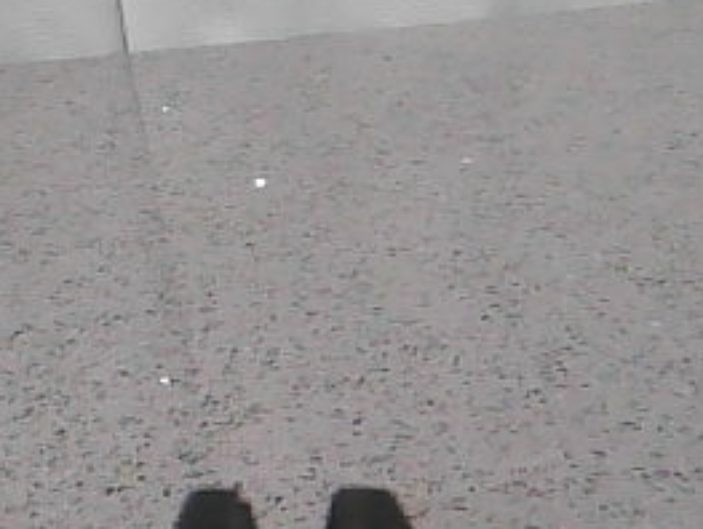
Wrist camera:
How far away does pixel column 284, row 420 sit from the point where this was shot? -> It's roughly 0.316 meters from the lens.
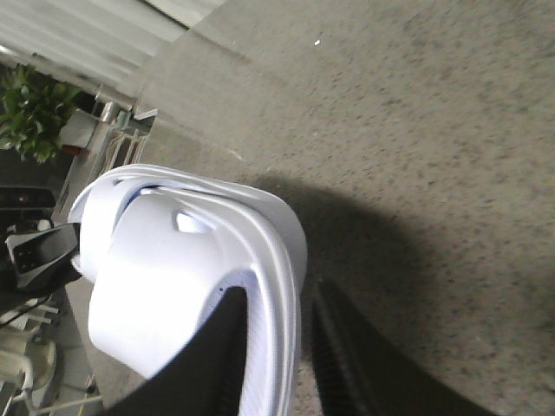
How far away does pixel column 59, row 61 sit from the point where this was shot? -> It's roughly 1.504 meters from the lens.
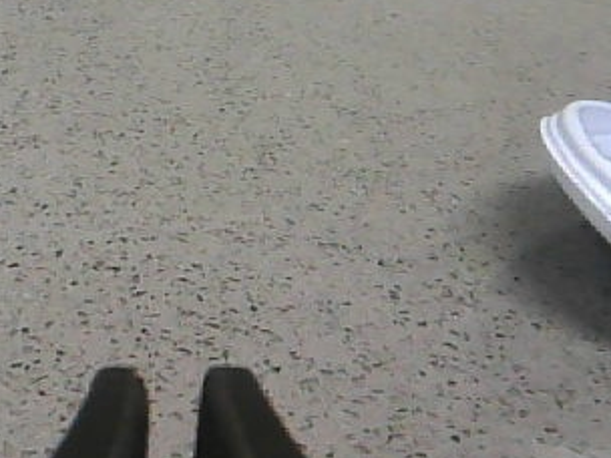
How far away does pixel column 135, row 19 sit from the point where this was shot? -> It's roughly 0.394 meters from the lens.
